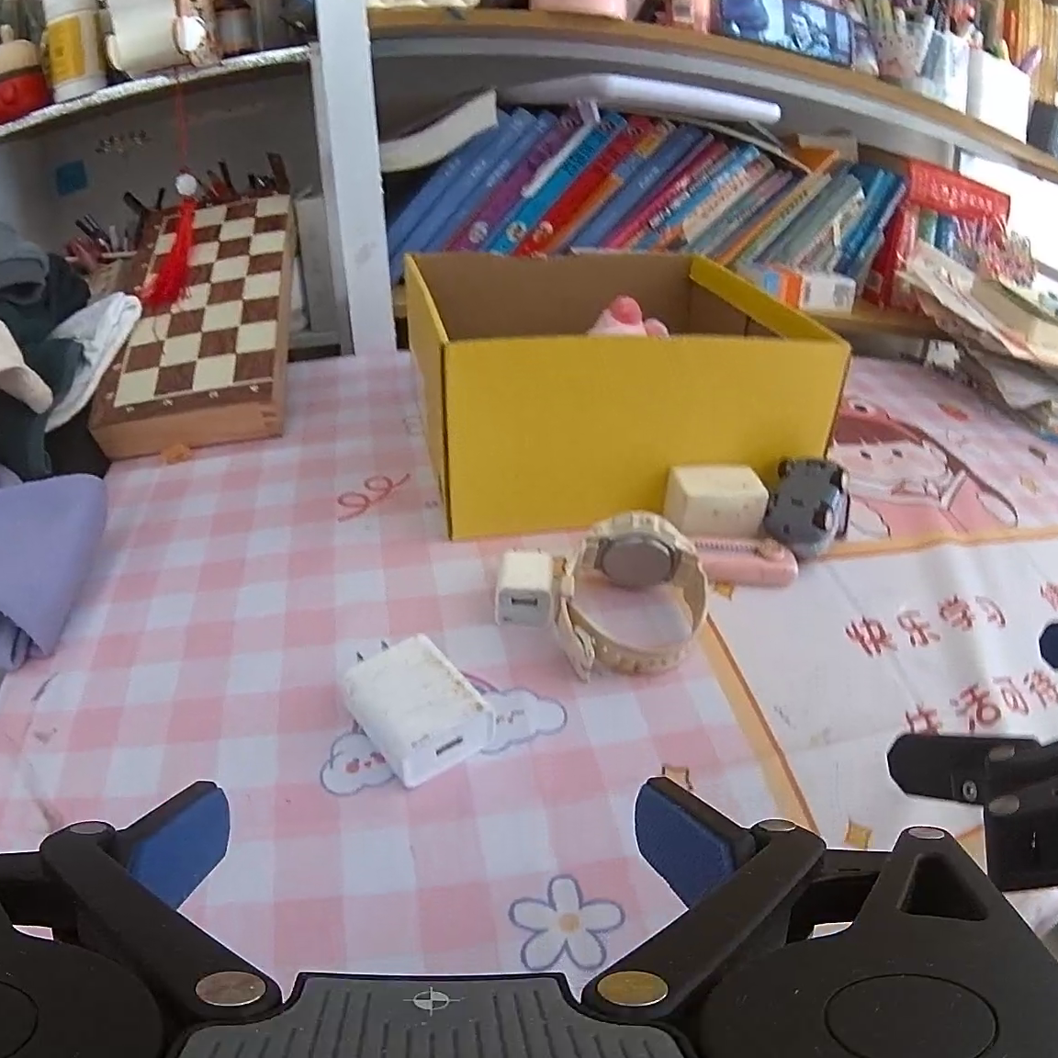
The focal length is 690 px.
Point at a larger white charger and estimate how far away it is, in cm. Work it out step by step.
Location: (420, 711)
Endpoints: (378, 653), (459, 762)
Apparent span = sqrt((459 - 378)^2 + (762 - 653)^2) = 136 px
Physical span: about 5.6 cm
Distance from the camera = focal length * physical span / apparent span = 690 * 5.6 / 136 = 28.4 cm
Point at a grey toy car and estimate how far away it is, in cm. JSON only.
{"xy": [807, 512], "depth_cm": 33.6}
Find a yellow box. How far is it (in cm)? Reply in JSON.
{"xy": [552, 429], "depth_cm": 34.1}
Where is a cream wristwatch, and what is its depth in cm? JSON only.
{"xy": [634, 549], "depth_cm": 32.4}
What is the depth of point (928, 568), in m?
0.35
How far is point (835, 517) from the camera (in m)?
0.33
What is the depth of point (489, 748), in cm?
28.1
